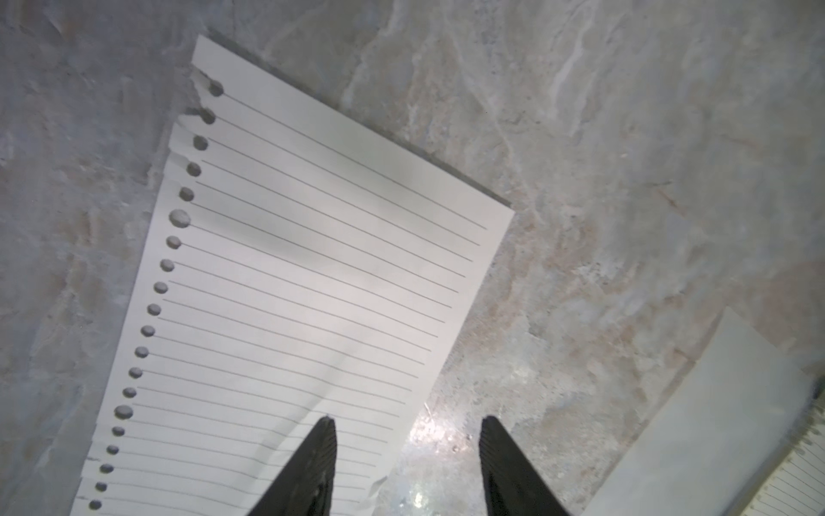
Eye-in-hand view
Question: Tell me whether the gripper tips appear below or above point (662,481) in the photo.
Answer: above

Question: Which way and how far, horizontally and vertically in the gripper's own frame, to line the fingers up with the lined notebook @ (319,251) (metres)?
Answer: left by 0.041 metres, up by 0.032 metres

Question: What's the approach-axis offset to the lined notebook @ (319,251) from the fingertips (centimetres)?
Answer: 5.8 centimetres

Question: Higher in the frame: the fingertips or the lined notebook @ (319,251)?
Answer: the lined notebook @ (319,251)

